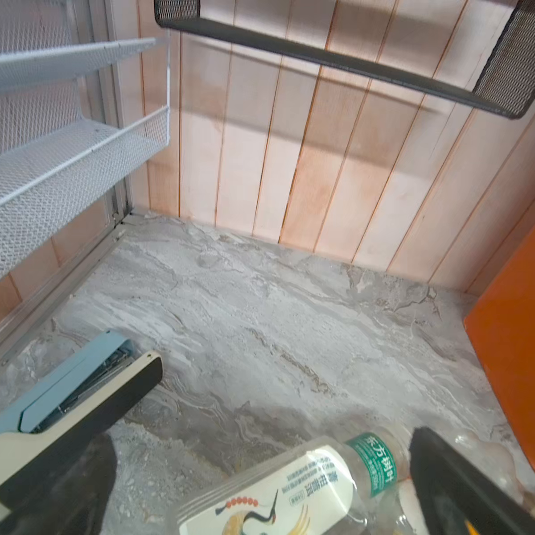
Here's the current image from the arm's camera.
Q1. To aim straight at the white-label bottle located at (288,491), how far up or down in the gripper frame should the gripper travel?
1) down by 12.1cm 2) up by 12.1cm
A1. 1)

Q2. How far do I need to slide sideways to line up with the stapler located at (52,417)?
1) left by 16.2cm 2) right by 16.2cm
A2. 1)

Q3. Where's the white-label bottle located at (288,491) relative to the claw, left or right?
1) left 2) right
A3. 2)

Q4. In gripper-forward terms, how far away is the white-label bottle located at (288,491) from the tips?
1) 11.3cm 2) 2.9cm 3) 1.5cm 4) 5.7cm
A4. 4)

Q5. What distance along the pointing axis separates the jaws from the stapler located at (52,417)?
1) 16.7cm 2) 10.4cm
A5. 2)

